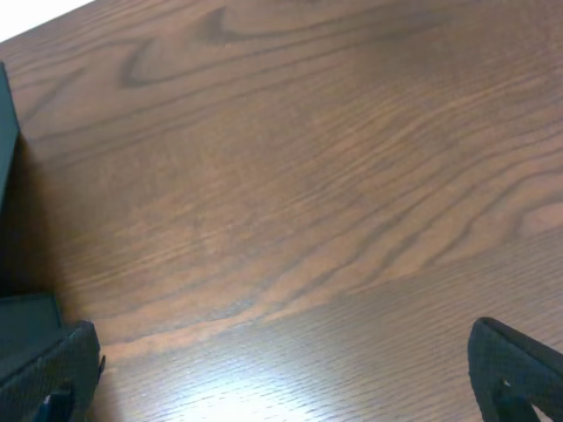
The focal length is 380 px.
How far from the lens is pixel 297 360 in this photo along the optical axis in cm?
32.1

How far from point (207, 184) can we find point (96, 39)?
0.626 feet

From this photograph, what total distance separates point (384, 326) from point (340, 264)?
2.42 inches

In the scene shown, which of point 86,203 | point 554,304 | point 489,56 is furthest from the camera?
point 86,203

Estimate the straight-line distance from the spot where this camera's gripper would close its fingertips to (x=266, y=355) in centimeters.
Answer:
24.7

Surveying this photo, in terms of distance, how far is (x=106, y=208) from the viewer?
357 millimetres

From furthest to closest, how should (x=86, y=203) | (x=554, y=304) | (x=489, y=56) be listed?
(x=86, y=203)
(x=489, y=56)
(x=554, y=304)

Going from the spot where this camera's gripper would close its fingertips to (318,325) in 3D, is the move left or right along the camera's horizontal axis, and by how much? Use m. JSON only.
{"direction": "right", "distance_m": 0.032}

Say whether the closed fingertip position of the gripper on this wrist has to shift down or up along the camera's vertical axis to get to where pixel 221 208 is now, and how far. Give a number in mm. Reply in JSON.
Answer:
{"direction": "up", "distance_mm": 37}

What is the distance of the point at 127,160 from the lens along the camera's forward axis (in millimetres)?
358

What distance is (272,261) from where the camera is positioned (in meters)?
0.331

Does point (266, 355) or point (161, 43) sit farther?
point (161, 43)

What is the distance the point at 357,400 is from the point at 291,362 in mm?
61

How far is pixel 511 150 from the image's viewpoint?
0.312 meters

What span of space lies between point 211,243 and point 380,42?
0.762ft

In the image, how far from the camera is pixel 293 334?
0.323 metres

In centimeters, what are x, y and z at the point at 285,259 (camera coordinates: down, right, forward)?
(4.2, 0.4, 33.0)

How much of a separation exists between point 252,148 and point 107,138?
0.144 m

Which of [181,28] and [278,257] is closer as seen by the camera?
[278,257]

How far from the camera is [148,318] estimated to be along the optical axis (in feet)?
1.122

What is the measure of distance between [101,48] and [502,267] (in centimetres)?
41.7

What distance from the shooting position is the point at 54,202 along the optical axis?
0.365m

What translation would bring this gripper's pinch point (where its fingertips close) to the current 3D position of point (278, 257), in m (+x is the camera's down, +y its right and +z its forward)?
(0.006, -0.001, 0.236)

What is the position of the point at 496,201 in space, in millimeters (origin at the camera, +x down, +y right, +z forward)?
(-8, 176, 310)

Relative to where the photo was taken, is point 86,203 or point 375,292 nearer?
point 375,292

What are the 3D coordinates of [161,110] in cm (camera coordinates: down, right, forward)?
(-9.5, -11.4, 35.8)

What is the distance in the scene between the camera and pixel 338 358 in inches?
12.47
